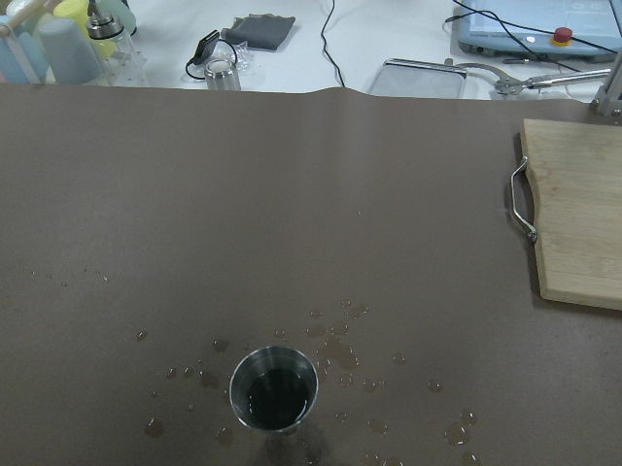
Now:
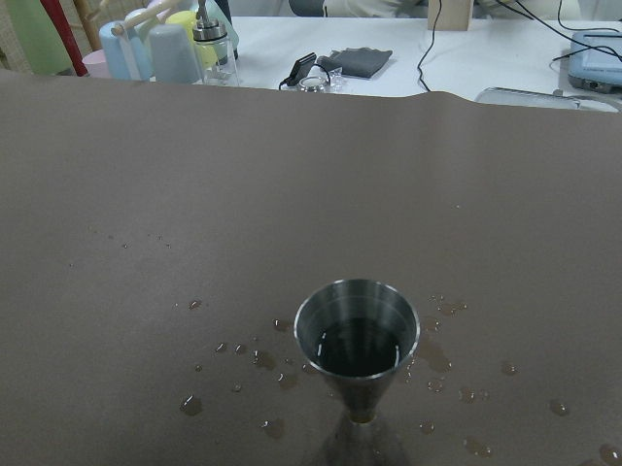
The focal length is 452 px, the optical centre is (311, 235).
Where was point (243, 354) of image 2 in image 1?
[191, 377]
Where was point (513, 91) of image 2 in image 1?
[408, 65]
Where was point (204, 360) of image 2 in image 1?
[159, 387]
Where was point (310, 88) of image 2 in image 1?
[218, 74]
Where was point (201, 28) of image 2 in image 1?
[96, 26]
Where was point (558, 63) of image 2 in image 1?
[450, 24]
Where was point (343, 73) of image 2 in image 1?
[249, 46]
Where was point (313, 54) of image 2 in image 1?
[216, 32]
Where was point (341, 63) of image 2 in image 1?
[246, 35]
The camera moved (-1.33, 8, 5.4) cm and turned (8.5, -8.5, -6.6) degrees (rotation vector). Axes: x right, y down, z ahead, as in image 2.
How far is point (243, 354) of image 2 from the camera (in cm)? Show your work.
In image 1: (191, 377)
Lens distortion: small
Corrected for the turn = (191, 377) rotated by (-8.5, 8.5, 6.6) degrees = (236, 437)
Disparity in y = 437 − 354 = 83 px
Pixels from centre = 437 − 235 = 202 px
Depth = (focal length × move down − pixels from centre × move ahead) ÷ disparity = (452 × 8 − 202 × 5.4) ÷ 83 = (3616 − 1090.8) ÷ 83 = 2525.2 ÷ 83 = 30.4 cm
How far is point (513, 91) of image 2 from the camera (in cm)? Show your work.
In image 1: (408, 65)
Lens distortion: small
Corrected for the turn = (408, 65) rotated by (-8.5, 8.5, 6.6) degrees = (491, 148)
Disparity in y = 148 − 91 = 57 px
Pixels from centre = 148 − 235 = -87 px
Depth = (focal length × move down − pixels from centre × move ahead) ÷ disparity = (452 × 8 − (-87) × 5.4) ÷ 57 = (3616 − (-469.8)) ÷ 57 = 4085.8 ÷ 57 = 71.7 cm
